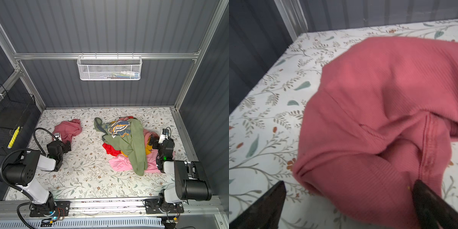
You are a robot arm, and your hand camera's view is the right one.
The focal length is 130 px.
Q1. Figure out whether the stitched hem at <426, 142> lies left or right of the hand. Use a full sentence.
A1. The lateral correction needed for the stitched hem at <426, 142> is to the right.

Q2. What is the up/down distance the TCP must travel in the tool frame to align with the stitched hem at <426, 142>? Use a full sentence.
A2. In the wrist view, the vertical jog that puts the tool tip in line with the stitched hem at <426, 142> is 2.4 cm up.

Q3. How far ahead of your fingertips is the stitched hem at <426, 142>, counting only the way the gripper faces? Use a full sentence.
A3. The remaining forward travel before the fingers are even with the stitched hem at <426, 142> is 1.8 cm.

